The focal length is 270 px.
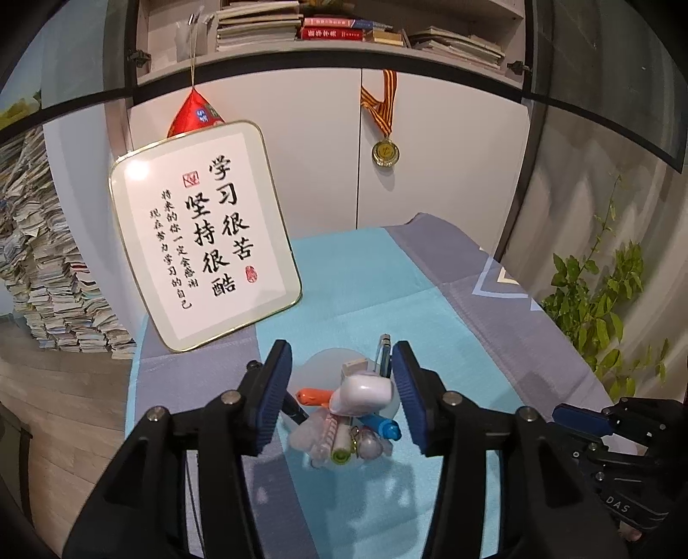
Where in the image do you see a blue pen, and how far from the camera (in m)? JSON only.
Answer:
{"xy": [383, 427], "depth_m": 0.106}

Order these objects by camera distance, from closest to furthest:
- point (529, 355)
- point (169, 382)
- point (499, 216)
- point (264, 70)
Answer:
point (169, 382)
point (529, 355)
point (264, 70)
point (499, 216)

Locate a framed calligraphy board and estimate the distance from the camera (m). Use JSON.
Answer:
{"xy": [202, 232], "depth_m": 0.257}

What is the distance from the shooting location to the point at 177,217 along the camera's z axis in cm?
23.9

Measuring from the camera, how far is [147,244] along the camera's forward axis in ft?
0.739

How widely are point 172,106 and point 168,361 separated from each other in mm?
485

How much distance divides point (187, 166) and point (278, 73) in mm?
324

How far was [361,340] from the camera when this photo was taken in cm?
29.5

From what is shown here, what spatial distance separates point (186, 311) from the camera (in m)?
0.261

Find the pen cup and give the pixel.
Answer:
[327, 366]

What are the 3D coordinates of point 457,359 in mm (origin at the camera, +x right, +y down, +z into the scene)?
(129, 91, 274)

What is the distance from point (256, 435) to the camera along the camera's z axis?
0.065 m

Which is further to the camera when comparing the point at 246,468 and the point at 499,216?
the point at 499,216

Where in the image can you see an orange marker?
[316,397]

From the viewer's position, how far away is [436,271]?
0.392 metres

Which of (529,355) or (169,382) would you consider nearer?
(169,382)

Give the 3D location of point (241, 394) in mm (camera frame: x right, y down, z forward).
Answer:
(-35, 38, 77)

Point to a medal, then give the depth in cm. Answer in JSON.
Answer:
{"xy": [385, 153], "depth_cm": 53.8}

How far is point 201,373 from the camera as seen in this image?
0.249 m

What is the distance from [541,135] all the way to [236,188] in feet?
2.896

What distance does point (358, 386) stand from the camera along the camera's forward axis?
0.365ft

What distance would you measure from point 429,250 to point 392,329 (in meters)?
0.190

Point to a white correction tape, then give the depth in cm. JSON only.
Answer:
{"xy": [363, 394], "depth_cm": 11.0}
